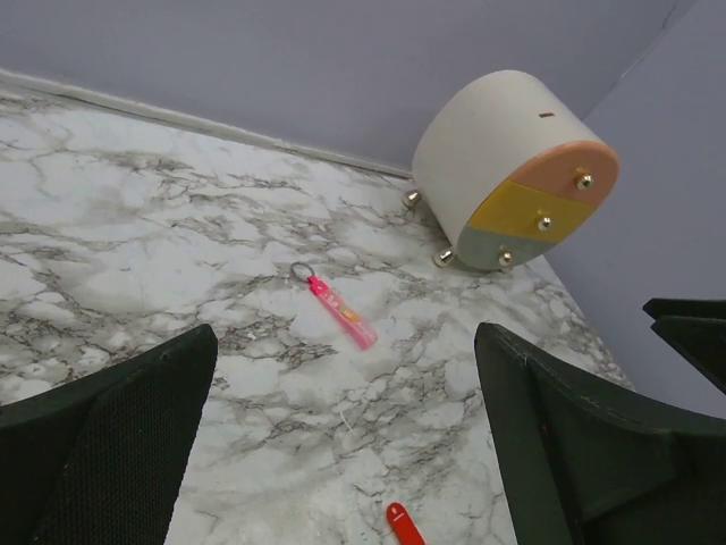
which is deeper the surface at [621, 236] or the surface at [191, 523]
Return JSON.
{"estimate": "surface at [621, 236]"}
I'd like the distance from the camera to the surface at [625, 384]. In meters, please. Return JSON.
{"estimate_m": 0.736}
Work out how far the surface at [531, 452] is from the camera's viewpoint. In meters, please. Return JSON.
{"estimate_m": 0.103}
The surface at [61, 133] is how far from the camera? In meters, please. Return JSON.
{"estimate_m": 0.457}
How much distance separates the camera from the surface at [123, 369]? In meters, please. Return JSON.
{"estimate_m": 0.100}
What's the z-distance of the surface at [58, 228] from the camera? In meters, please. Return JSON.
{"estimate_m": 0.388}
